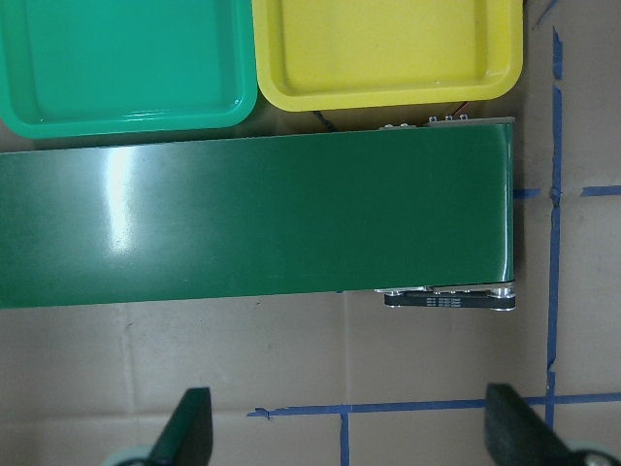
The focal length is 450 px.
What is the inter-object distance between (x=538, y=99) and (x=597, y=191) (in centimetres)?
12.1

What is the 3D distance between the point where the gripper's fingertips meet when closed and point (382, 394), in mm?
389

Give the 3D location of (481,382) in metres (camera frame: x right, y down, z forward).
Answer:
(0.191, 0.177, 0.518)

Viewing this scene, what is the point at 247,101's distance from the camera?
1.470 ft

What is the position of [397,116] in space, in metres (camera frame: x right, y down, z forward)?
(0.086, -0.122, 0.478)

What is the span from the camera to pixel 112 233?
42.1 centimetres

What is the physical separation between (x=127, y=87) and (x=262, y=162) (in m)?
0.18

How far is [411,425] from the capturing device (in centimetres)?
52.4

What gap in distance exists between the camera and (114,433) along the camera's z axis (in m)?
0.53

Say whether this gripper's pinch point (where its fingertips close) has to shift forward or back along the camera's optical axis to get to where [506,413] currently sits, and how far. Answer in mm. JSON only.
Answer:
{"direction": "back", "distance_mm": 31}

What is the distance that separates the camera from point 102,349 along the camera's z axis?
1.682 ft

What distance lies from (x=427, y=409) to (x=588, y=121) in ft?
1.20

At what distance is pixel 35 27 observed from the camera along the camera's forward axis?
465 mm

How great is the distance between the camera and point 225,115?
450 mm

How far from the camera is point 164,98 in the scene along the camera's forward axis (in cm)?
47.4

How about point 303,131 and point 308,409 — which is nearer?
point 303,131

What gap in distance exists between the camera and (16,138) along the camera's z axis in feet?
1.58

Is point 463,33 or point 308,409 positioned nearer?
point 463,33

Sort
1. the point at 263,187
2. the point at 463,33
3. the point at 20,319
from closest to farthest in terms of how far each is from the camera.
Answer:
1. the point at 263,187
2. the point at 463,33
3. the point at 20,319

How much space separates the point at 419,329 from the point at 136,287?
306 millimetres

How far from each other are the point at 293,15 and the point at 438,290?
0.32 meters

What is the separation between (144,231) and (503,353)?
41.2 cm

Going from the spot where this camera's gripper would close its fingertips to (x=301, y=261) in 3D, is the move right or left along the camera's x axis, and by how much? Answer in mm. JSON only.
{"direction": "left", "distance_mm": 25}

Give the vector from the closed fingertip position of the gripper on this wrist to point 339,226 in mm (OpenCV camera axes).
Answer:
(11, -63, 263)

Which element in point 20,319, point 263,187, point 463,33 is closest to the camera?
point 263,187

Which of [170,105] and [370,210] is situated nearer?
[370,210]

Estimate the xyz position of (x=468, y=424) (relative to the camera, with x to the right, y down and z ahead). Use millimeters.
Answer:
(178, 228, 524)
